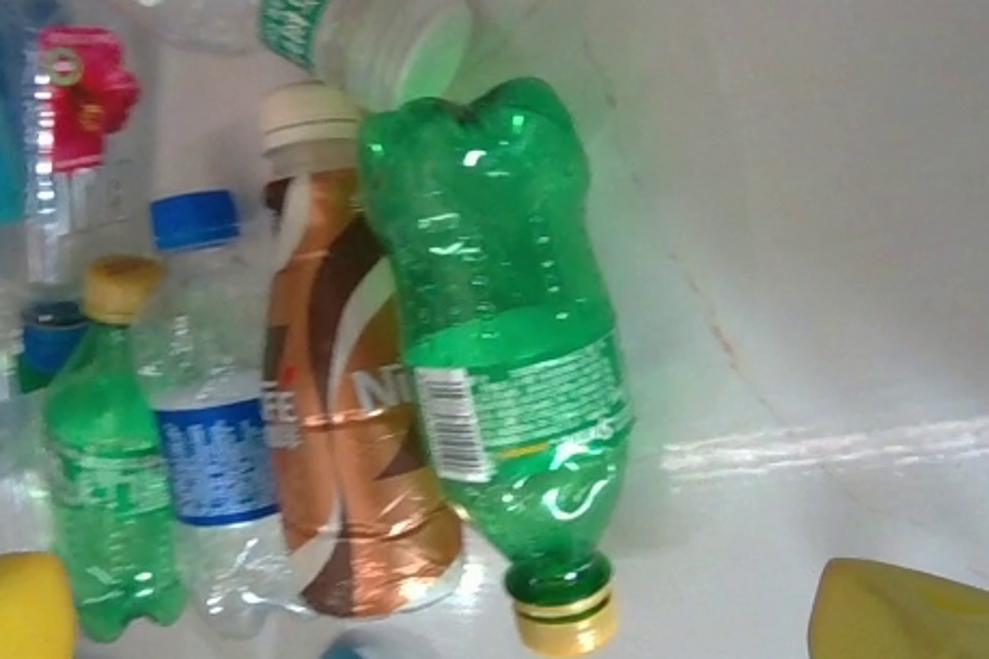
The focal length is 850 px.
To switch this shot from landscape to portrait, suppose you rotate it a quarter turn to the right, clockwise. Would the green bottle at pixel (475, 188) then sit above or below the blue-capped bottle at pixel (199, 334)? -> below
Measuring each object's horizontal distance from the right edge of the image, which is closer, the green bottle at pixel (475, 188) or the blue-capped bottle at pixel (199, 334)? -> the green bottle
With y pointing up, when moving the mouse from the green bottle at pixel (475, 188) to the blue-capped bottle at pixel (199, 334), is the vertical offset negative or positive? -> negative
